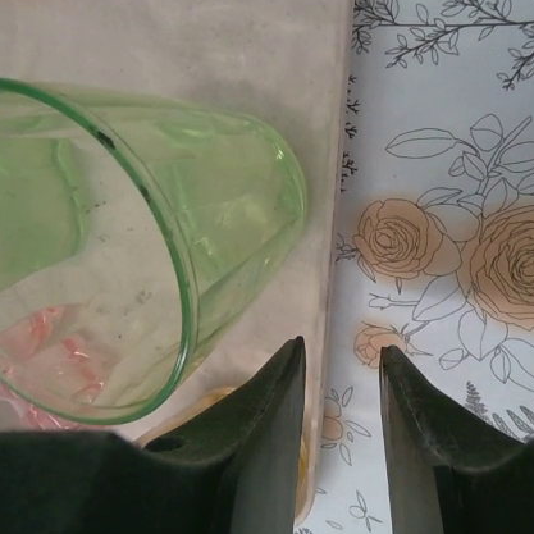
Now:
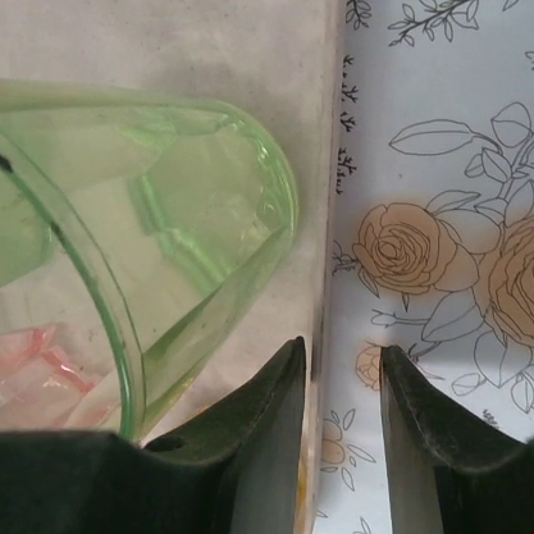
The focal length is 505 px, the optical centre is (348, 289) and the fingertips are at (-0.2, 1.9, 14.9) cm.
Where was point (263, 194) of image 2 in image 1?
[277, 188]
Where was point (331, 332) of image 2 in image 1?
[333, 314]
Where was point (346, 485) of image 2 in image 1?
[344, 461]
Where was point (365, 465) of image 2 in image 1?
[362, 440]
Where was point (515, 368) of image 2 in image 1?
[493, 342]
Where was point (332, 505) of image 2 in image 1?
[330, 480]
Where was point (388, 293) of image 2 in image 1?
[384, 279]
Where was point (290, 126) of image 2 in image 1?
[301, 133]
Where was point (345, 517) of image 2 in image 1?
[342, 492]
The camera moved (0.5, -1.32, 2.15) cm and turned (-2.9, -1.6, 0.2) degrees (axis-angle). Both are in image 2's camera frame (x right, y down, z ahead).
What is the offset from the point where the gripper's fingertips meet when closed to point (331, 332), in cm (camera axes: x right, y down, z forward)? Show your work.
In image 1: (333, 314)
Lens distortion: small
With the camera's turn undone = (333, 314) rotated by (2.9, 1.6, -0.2) degrees = (347, 288)
Shift in y = 288 - 332 = -44 px
Pixels from centre = 288 - 289 = -1 px
Depth = (focal length × move down - pixels from centre × move ahead) / shift = (505 × (-1.32) - (-1) × 2.15) / (-44) = (-666.6 - (-2.15)) / (-44) = -664.45 / (-44) = 15.1 cm
Right of the camera = (x - centre x) × depth / focal length = (331 - 348) × 15.1 / 505 = -0.5 cm
Down from the camera = (y - centre y) × depth / focal length = (332 - 289) × 15.1 / 505 = 1.3 cm
From the fingertips = (right, down, depth) - fingertips = (-0.5, 1.3, 15.1) - (-0.2, 1.9, 14.9) = (-0.3, -0.6, 0.2) cm
Would closing now pinch that exact spot? maybe
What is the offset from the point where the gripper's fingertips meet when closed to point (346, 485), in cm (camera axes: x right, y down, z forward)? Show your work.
In image 1: (344, 461)
Lens distortion: small
With the camera's turn undone = (344, 461) rotated by (2.9, 1.6, -0.2) degrees = (359, 433)
Shift in y = 433 - 485 = -52 px
Pixels from centre = 433 - 289 = 144 px
Depth = (focal length × move down - pixels from centre × move ahead) / shift = (505 × (-1.32) - 144 × 2.15) / (-52) = (-666.6 - 309.6) / (-52) = -976.2 / (-52) = 18.8 cm
Right of the camera = (x - centre x) × depth / focal length = (346 - 348) × 18.8 / 505 = -0.1 cm
Down from the camera = (y - centre y) × depth / focal length = (485 - 289) × 18.8 / 505 = 7.3 cm
From the fingertips = (right, down, depth) - fingertips = (-0.1, 7.3, 18.8) - (-0.2, 1.9, 14.9) = (0.1, 5.4, 3.9) cm
Would closing now pinch that exact spot? no
